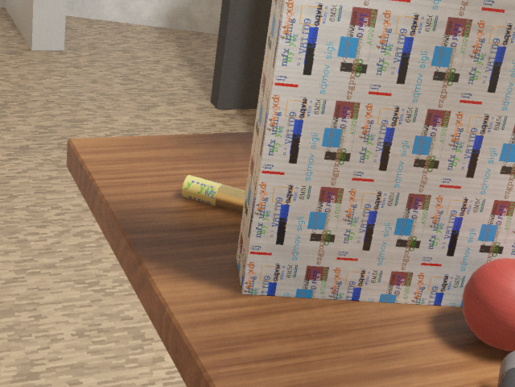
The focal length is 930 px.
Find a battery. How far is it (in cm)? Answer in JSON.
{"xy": [213, 193], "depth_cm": 74.4}
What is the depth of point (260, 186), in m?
0.601
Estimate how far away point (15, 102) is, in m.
3.181
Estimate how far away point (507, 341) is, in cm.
59.3
